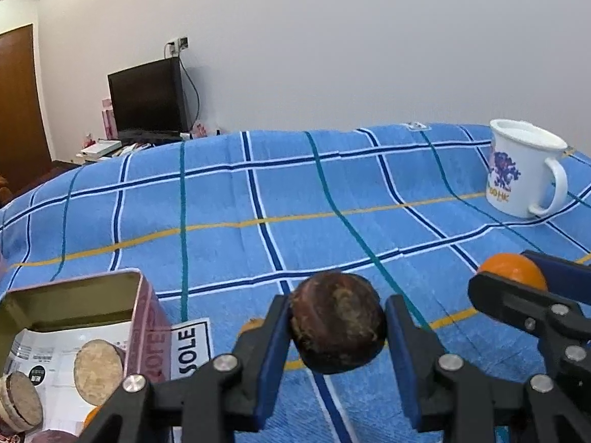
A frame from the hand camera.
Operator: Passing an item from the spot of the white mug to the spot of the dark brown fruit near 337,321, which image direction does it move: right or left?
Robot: Left.
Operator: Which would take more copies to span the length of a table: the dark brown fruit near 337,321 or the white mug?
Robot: The dark brown fruit.
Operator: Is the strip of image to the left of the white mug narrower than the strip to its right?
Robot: No.
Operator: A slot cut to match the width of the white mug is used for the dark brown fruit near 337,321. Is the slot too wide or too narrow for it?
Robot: Too wide.
